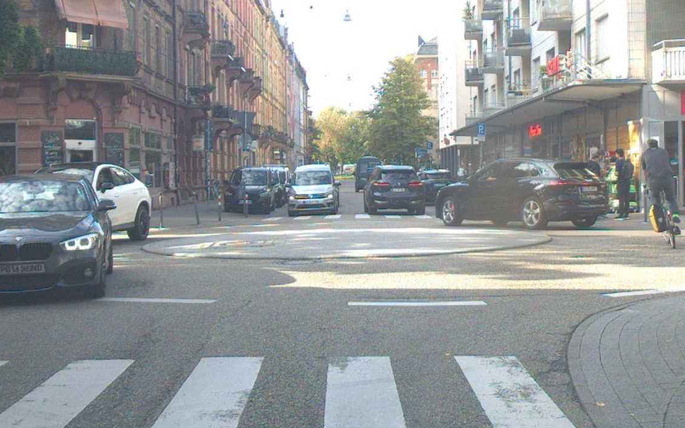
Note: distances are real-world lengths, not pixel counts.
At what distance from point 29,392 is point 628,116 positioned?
25.2 metres

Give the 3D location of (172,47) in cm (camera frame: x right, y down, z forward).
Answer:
(-770, -720, 4502)

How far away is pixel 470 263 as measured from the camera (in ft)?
47.7

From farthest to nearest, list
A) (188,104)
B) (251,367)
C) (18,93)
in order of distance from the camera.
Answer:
1. (188,104)
2. (18,93)
3. (251,367)

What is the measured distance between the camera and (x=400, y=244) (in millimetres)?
17236

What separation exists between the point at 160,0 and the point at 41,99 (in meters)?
10.8

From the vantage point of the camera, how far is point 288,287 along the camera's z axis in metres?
12.2

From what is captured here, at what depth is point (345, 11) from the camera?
153ft

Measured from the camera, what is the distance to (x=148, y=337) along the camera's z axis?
8.93 m

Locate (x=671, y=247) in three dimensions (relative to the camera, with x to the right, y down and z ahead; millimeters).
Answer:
(5572, 553, 16467)

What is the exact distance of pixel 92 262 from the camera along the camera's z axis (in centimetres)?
1142

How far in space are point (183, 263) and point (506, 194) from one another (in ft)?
32.7

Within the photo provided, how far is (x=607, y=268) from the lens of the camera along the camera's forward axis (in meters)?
13.7

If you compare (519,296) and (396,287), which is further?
(396,287)

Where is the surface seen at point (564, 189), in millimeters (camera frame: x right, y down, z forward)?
(4913, -506, 21671)

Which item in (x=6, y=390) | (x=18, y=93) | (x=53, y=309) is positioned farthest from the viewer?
(x=18, y=93)

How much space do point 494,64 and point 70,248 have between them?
4355cm

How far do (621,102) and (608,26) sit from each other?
232 centimetres

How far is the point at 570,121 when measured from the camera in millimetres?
37021

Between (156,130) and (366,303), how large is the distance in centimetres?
3149

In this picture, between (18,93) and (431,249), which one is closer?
(431,249)

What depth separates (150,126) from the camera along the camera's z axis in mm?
40323
